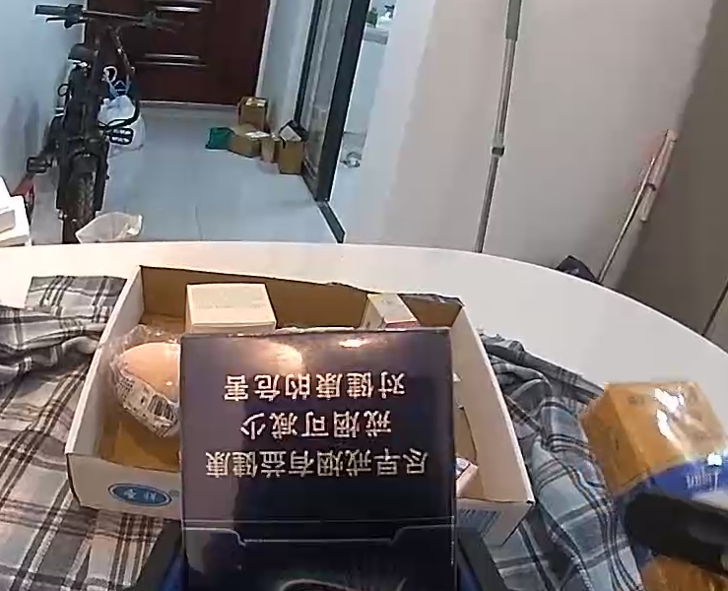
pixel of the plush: Not in view
pixel of the dark purple pack: (318,565)
